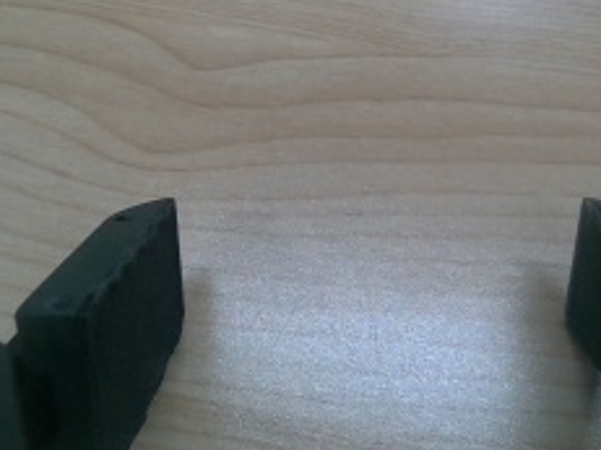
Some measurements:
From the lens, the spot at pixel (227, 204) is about 4.7 inches away.
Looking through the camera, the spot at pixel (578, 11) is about 5.6 inches away.
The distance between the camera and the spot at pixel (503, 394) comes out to 4.0 inches.
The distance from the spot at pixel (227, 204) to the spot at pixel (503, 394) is 2.6 inches.
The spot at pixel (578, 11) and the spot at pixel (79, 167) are 5.1 inches apart.
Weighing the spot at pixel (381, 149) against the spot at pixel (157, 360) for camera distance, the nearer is the spot at pixel (157, 360).
